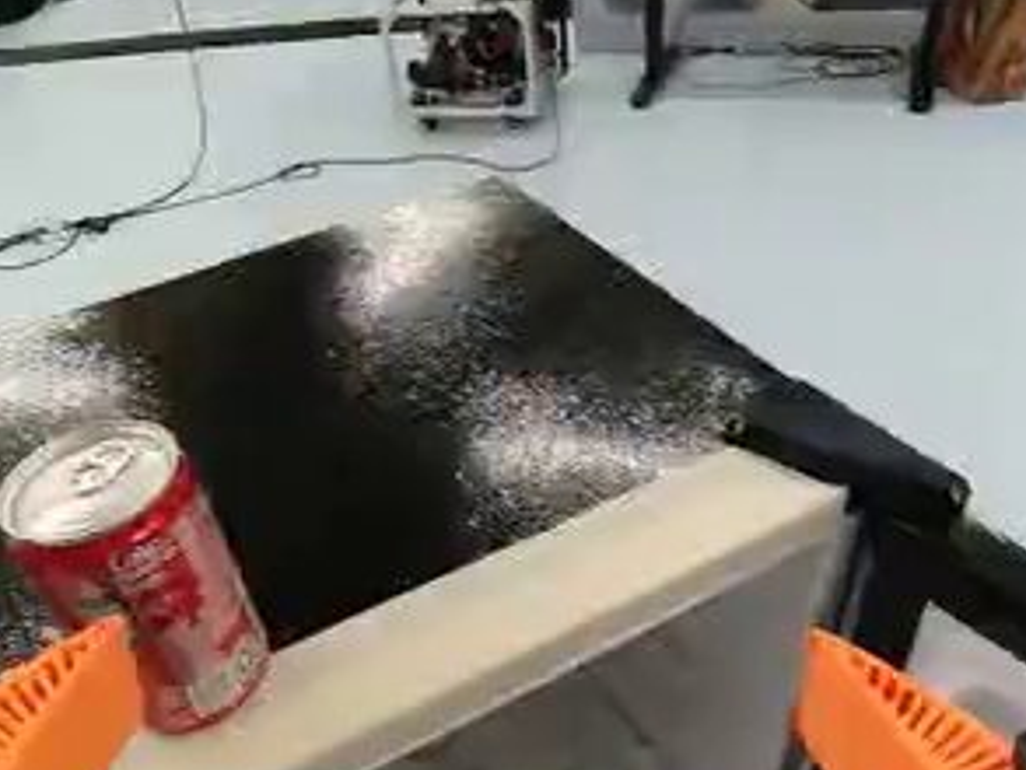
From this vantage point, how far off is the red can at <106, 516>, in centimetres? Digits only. 23.8
